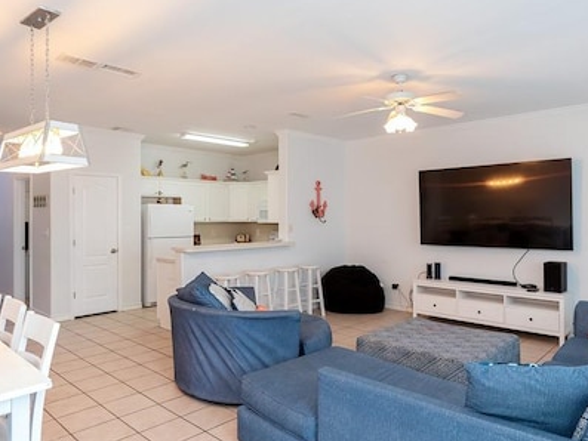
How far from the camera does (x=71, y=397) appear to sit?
10.9 ft

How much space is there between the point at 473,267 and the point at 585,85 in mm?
2446

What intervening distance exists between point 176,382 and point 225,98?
105 inches

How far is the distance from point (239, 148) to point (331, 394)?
6177 mm

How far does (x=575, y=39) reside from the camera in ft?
9.87

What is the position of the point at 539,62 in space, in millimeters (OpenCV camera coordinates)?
(1928, -1235, 3476)

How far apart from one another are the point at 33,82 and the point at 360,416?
385 centimetres

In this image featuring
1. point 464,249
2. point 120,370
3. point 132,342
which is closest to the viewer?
point 120,370

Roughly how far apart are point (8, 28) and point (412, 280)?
5.25 m

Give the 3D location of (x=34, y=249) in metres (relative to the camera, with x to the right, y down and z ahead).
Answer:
(-3.62, 0.41, 6.21)

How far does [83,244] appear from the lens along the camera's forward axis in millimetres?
5957

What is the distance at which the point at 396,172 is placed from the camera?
20.9ft

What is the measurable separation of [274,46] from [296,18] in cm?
46

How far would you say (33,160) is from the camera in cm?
242

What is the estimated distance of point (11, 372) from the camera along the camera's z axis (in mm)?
1757

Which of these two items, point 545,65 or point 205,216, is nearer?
point 545,65

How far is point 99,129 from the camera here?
19.6 feet

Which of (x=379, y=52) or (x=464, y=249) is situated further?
(x=464, y=249)

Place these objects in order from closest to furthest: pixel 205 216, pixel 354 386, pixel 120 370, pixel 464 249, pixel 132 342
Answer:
pixel 354 386
pixel 120 370
pixel 132 342
pixel 464 249
pixel 205 216

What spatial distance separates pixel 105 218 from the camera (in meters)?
6.16

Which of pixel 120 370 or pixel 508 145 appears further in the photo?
pixel 508 145

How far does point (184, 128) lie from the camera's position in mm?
5851

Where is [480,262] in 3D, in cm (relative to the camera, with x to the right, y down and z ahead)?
(235, 53, 557)
